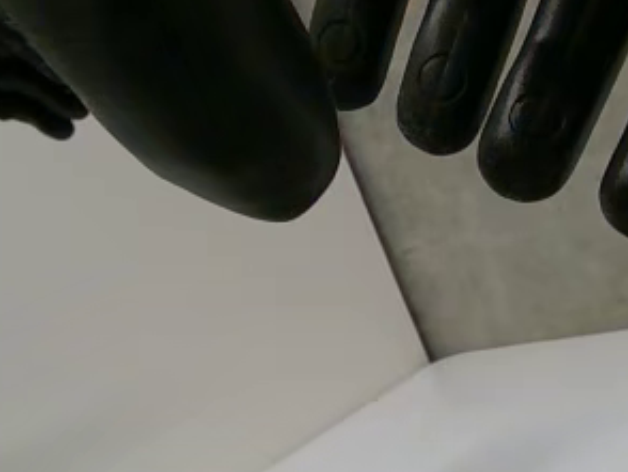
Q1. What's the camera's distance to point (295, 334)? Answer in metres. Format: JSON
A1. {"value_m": 0.927}

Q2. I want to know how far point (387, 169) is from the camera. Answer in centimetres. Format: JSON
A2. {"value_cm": 99.1}

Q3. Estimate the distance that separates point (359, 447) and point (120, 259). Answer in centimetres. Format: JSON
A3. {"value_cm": 29.1}

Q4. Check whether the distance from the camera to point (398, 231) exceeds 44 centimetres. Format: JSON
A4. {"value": true}

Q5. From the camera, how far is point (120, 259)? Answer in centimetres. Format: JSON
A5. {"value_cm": 83.1}

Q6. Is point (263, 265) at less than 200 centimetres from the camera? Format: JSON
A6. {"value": true}

